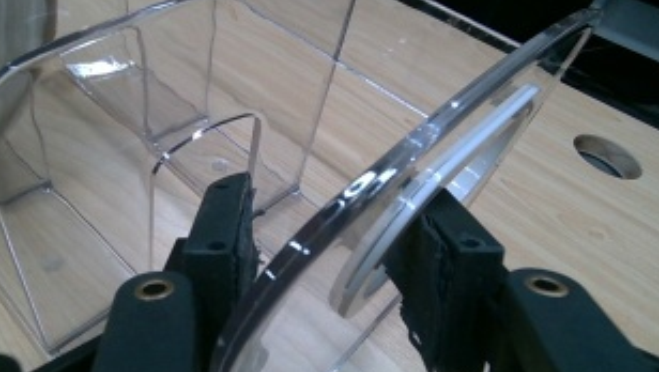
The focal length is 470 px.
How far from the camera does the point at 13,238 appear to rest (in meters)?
0.195

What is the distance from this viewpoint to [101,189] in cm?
22.7

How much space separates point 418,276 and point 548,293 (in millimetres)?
23

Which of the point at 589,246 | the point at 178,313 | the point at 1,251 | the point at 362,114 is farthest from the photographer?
the point at 362,114

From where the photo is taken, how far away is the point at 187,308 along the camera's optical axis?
0.062 metres

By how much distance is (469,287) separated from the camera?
76mm

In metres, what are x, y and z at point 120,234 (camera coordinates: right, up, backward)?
(-0.099, -0.023, -0.212)

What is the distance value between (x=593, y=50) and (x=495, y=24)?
19.78 inches

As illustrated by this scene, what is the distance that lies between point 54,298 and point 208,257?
0.498 ft

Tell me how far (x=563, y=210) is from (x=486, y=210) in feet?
0.184

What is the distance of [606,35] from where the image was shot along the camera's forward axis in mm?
1720

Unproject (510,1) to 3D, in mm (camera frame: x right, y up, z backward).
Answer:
(605, 626, -1623)

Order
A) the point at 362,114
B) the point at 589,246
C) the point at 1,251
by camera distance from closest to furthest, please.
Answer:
the point at 1,251, the point at 589,246, the point at 362,114

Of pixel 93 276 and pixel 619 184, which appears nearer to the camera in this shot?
pixel 93 276

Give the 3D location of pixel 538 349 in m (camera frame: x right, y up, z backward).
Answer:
(0.026, -0.020, -0.061)

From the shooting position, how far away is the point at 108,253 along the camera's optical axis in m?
0.203

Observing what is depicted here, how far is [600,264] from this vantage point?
281mm

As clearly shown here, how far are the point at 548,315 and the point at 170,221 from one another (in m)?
0.192

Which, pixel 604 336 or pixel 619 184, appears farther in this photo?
pixel 619 184

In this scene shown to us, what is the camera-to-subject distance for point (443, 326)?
0.079 metres

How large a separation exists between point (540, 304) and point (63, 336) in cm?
17.6

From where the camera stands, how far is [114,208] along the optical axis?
8.69 inches
